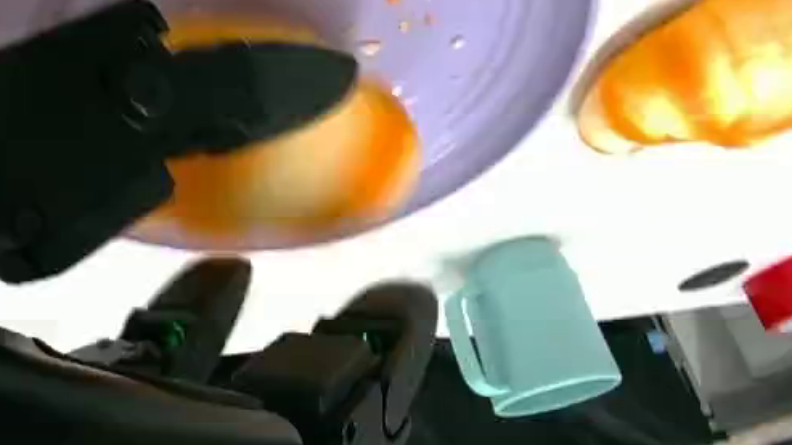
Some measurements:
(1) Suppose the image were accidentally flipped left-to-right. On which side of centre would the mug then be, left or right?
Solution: left
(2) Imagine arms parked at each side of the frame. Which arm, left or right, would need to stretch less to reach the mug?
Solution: right
